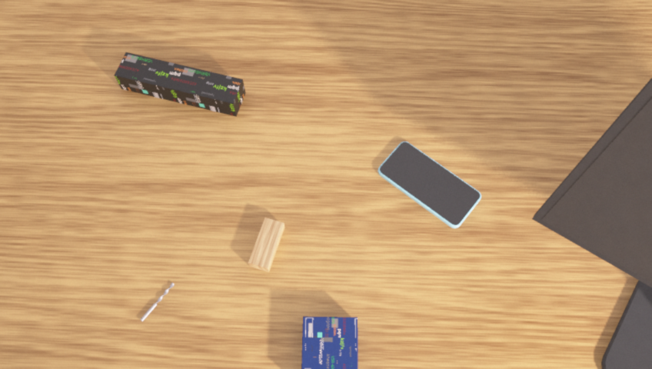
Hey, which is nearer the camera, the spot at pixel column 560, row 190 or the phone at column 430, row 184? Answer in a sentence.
Between the spot at pixel column 560, row 190 and the phone at column 430, row 184, the one more in the foreground is the spot at pixel column 560, row 190.
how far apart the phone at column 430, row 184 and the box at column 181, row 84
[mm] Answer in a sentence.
The real-world distance between the phone at column 430, row 184 and the box at column 181, row 84 is approximately 402 millimeters.
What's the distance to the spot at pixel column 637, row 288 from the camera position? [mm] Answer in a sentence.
From where the picture was taken, the spot at pixel column 637, row 288 is about 804 millimeters away.
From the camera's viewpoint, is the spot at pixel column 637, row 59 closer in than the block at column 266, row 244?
no
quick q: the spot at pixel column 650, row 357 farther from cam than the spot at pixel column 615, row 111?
no
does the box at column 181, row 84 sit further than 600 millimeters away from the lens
yes
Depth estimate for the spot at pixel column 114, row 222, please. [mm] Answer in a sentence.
The spot at pixel column 114, row 222 is at a depth of 852 millimeters.
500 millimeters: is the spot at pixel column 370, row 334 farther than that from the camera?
yes
